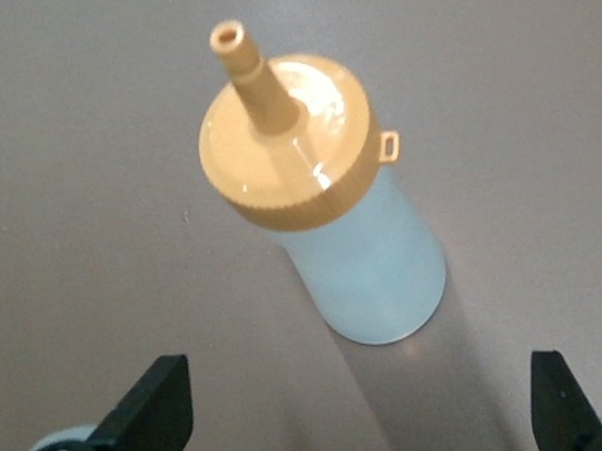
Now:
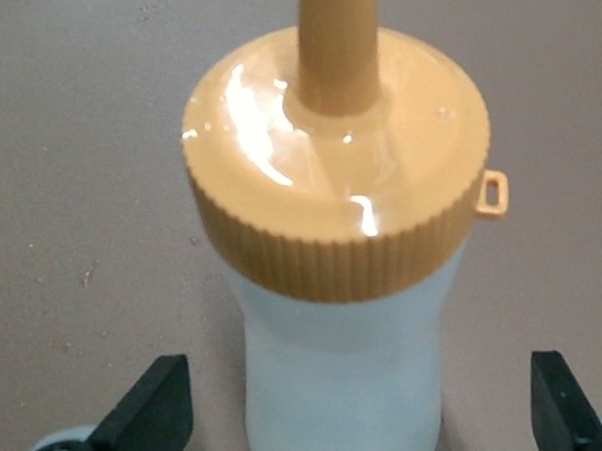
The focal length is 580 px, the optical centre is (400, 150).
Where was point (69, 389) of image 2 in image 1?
[196, 291]
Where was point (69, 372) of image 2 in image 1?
[193, 281]
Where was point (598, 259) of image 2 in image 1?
[565, 130]
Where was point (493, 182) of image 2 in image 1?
[390, 139]
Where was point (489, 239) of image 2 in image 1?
[475, 131]
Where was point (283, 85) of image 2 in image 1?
[245, 121]
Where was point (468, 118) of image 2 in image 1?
[354, 115]
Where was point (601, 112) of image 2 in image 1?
out of view
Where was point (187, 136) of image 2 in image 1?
[202, 159]
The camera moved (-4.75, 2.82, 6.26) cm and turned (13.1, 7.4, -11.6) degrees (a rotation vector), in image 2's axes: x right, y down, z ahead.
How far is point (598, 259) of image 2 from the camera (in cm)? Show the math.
Same point in image 1: (565, 130)
Lens distortion: small
Without the rotation = (565, 130) rotated by (-13.1, -7.4, 11.6) degrees = (477, 288)
Parallax in x = 477 - 598 = -121 px
Pixels from centre = 477 - 400 = 77 px
Depth = (focal length * move right - pixels from centre * move ahead) / parallax = (580 * (-4.75) - 77 * 6.26) / (-121) = (-2755 - 482.02) / (-121) = -3237.02 / (-121) = 26.8 cm
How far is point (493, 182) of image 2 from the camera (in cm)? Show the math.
Same point in image 1: (390, 139)
Lens distortion: small
Without the rotation = (390, 139) rotated by (-13.1, -7.4, 11.6) degrees = (302, 264)
Parallax in x = 302 - 493 = -191 px
Pixels from centre = 302 - 400 = -98 px
Depth = (focal length * move right - pixels from centre * move ahead) / parallax = (580 * (-4.75) - (-98) * 6.26) / (-191) = (-2755 - (-613.48)) / (-191) = -2141.52 / (-191) = 11.2 cm
